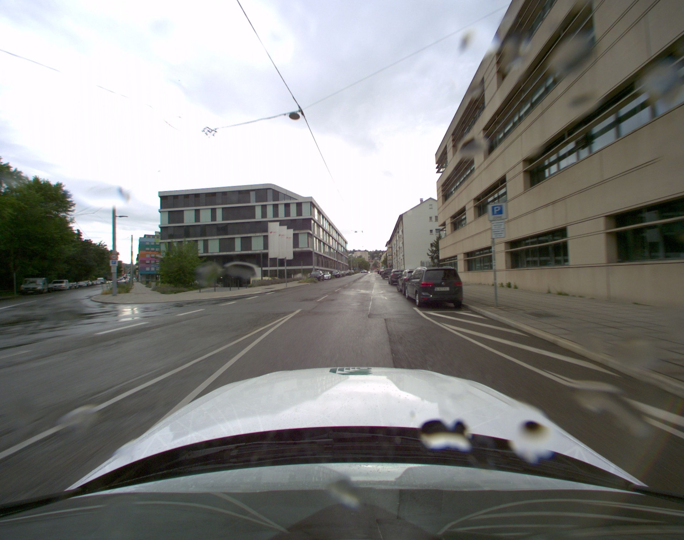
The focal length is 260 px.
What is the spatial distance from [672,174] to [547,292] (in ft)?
21.2

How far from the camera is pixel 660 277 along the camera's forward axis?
7.47 m

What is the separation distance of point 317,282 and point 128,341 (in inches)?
1179

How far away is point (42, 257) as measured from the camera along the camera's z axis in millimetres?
45342

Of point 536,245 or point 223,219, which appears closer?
point 536,245

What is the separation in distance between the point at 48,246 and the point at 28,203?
6577 mm

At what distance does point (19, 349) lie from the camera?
6069 millimetres

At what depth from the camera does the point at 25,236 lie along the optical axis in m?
41.2

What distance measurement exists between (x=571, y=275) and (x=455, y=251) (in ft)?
52.6

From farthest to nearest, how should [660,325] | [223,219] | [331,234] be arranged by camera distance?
[331,234]
[223,219]
[660,325]

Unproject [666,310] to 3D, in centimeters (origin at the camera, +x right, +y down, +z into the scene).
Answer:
(886, 110, 689)

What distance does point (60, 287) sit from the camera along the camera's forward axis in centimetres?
4711

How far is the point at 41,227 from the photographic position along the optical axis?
134ft

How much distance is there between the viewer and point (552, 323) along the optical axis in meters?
6.19

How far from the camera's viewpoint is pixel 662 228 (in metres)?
7.91

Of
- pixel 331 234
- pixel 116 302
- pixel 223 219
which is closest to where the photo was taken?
pixel 116 302

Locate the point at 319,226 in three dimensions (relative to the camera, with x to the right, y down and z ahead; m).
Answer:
(-5.59, -10.73, 64.83)

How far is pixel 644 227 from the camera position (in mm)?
8610

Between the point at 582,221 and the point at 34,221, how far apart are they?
69.4 meters

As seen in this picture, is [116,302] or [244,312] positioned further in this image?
[116,302]

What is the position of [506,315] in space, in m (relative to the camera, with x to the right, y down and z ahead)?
(4.78, 1.30, 7.42)

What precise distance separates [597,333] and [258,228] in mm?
58983

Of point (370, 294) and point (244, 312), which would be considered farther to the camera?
point (370, 294)
